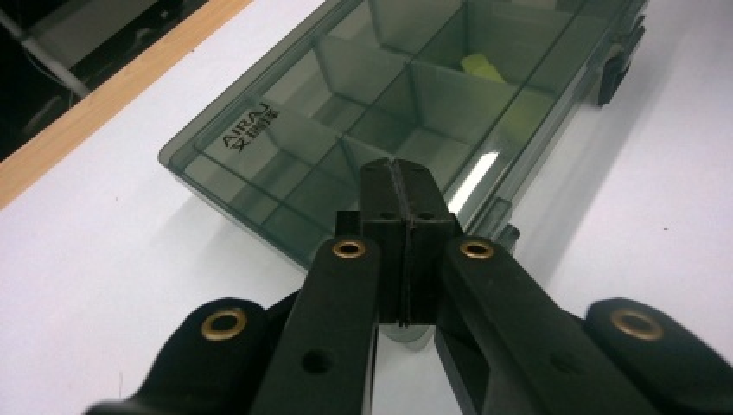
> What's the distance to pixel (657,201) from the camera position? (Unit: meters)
About 0.148 meters.
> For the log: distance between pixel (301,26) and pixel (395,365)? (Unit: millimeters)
About 170 millimeters.
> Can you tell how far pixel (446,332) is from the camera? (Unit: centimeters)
About 8.3 centimeters.
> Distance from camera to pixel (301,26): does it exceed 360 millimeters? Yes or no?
No.
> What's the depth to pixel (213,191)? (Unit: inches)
About 5.6 inches.
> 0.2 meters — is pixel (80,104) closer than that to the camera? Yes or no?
No.
